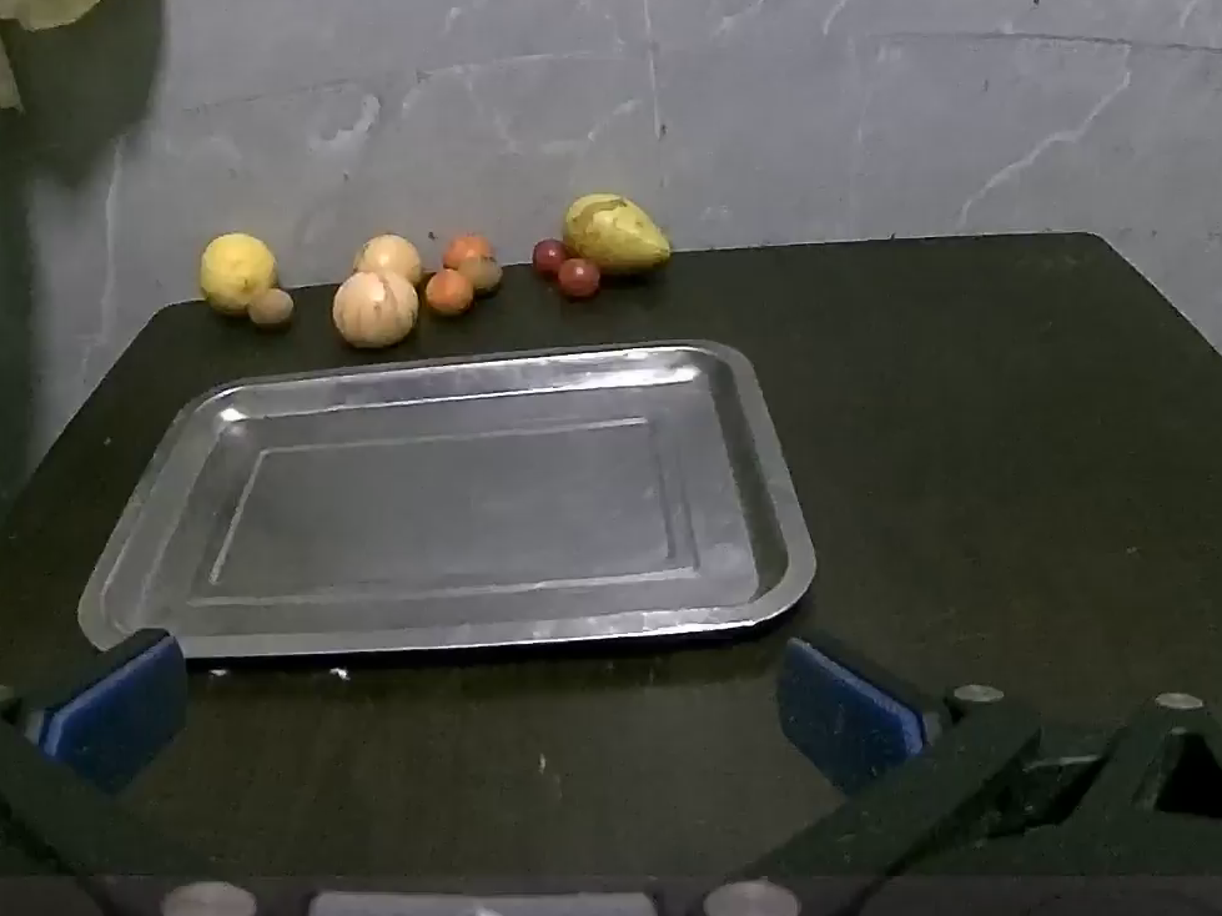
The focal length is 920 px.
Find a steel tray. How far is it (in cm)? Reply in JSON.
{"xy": [774, 535], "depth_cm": 32.1}
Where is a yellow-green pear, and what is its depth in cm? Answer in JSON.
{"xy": [614, 232], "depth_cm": 52.1}
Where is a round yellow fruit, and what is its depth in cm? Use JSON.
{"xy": [237, 270], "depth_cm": 57.8}
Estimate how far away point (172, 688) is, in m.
0.12
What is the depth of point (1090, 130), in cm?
46.5
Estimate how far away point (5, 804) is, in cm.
6.6
